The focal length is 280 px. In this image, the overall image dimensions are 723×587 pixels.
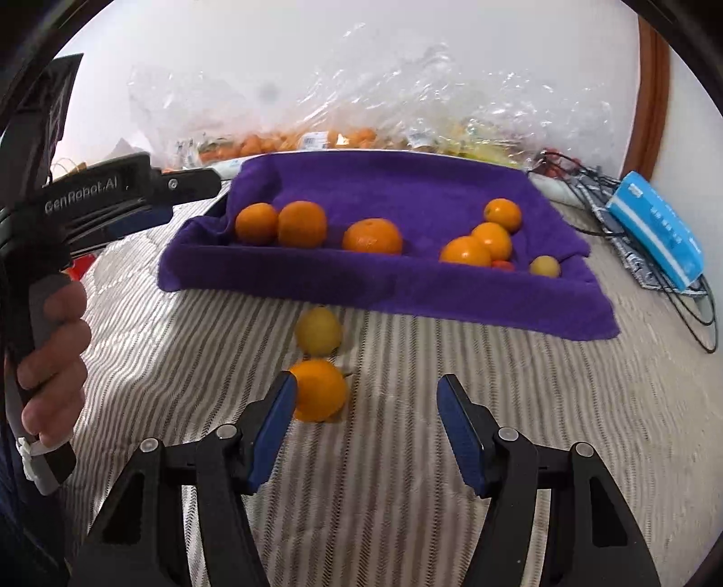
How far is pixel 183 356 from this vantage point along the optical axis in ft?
0.54

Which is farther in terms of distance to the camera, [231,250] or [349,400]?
[231,250]

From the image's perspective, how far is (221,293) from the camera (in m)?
0.20

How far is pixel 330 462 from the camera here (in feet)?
0.40

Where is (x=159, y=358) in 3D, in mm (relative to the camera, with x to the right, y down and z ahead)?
(-155, 38, 162)

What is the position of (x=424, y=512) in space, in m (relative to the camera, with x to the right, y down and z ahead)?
(0.027, 0.097, 0.103)

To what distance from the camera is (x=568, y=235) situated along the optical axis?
17.8 centimetres

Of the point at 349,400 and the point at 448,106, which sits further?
the point at 448,106

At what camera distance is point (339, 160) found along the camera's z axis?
1.005 feet

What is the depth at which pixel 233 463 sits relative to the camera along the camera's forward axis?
0.210 feet

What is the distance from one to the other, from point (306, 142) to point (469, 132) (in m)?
0.24

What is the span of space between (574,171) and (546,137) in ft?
0.24

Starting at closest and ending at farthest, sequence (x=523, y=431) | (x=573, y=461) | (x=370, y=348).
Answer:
(x=573, y=461)
(x=523, y=431)
(x=370, y=348)

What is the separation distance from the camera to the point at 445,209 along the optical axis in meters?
0.26

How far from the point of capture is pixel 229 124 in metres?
0.36

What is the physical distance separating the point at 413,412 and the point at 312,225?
0.477ft

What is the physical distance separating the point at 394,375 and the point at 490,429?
0.08 metres

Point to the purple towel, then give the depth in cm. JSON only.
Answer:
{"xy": [407, 289], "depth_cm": 17.1}
